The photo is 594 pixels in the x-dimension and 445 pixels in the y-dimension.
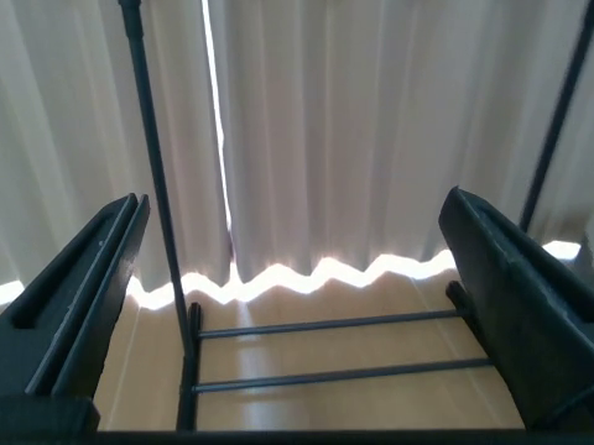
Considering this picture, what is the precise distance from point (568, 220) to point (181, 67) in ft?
3.984

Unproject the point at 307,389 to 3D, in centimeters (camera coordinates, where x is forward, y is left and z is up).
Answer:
(95.6, -2.3, -39.6)

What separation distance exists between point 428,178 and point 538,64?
36.5 centimetres

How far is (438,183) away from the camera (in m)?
1.155

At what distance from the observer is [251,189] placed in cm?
110.0

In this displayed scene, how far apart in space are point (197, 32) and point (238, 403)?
33.26 inches

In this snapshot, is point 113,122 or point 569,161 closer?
point 113,122

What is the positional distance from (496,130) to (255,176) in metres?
0.647

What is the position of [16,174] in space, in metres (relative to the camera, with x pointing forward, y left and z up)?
(1.006, 0.744, 0.127)

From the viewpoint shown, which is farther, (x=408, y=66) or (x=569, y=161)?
(x=569, y=161)

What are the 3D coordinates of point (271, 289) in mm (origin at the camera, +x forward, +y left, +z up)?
(1243, 80, -207)

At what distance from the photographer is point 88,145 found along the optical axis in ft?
3.215

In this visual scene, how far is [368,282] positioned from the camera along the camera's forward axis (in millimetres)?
1265

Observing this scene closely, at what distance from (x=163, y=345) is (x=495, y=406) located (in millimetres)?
808

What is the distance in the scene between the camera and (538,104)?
1.079m

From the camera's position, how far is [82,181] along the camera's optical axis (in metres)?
1.021

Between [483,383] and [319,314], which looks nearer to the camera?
[483,383]

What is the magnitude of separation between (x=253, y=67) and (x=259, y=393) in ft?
2.528

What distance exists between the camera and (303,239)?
118.7cm

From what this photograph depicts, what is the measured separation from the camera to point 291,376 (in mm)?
984

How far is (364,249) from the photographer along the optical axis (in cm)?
123.4
